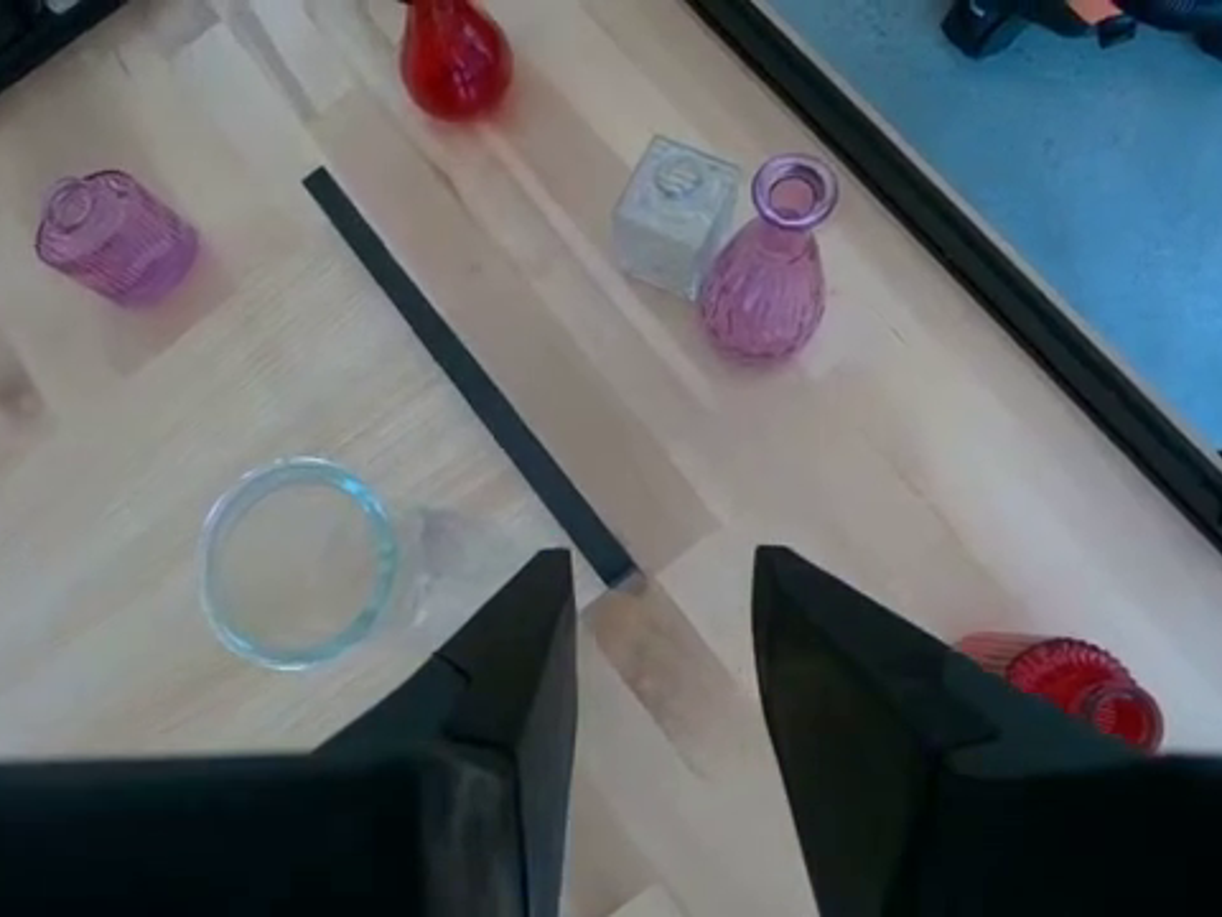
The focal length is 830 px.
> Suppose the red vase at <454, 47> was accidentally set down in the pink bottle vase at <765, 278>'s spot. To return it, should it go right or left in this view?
left
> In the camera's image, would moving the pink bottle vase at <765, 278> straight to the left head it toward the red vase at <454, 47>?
yes
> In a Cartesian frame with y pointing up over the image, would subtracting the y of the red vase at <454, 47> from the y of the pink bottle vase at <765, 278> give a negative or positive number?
negative
